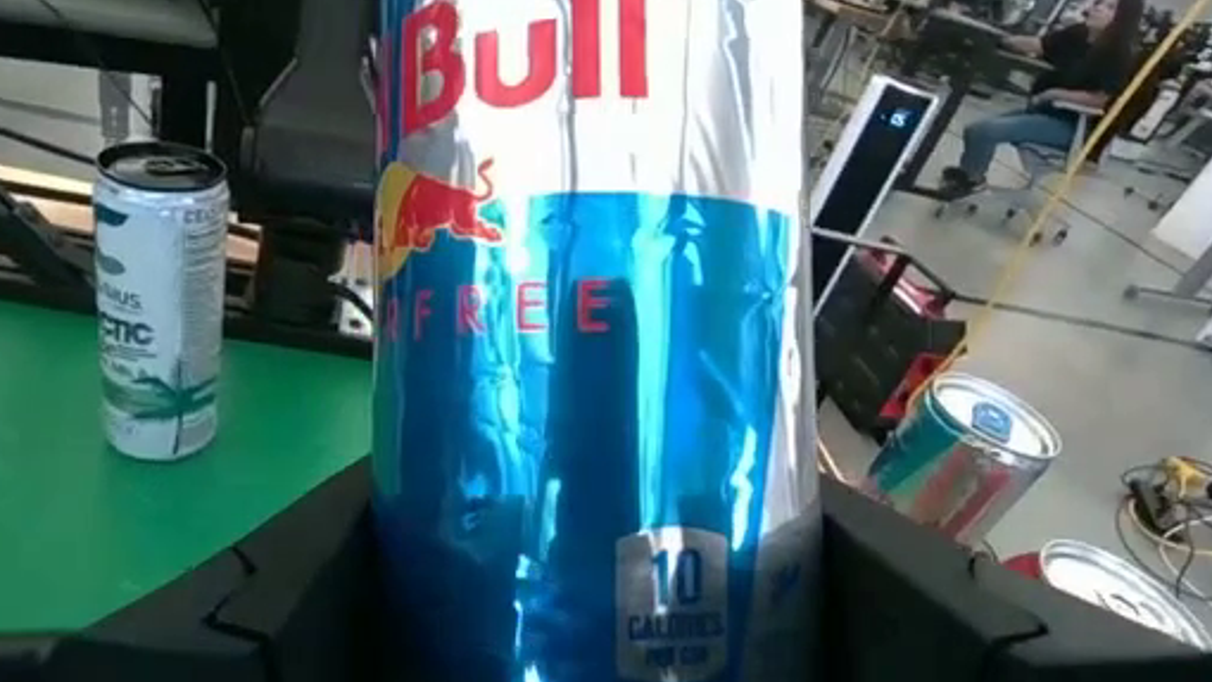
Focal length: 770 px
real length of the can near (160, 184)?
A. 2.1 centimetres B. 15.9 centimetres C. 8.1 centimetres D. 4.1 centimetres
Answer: B
